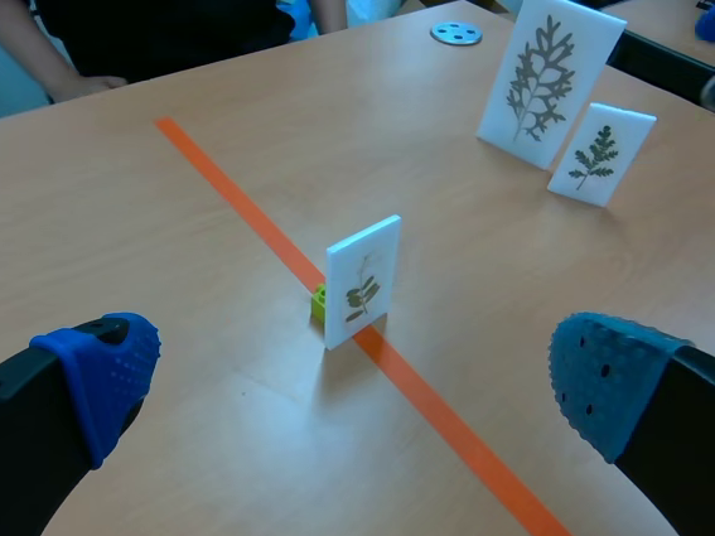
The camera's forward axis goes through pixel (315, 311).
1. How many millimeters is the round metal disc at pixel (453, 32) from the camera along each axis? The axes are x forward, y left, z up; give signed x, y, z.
736, -205, 422
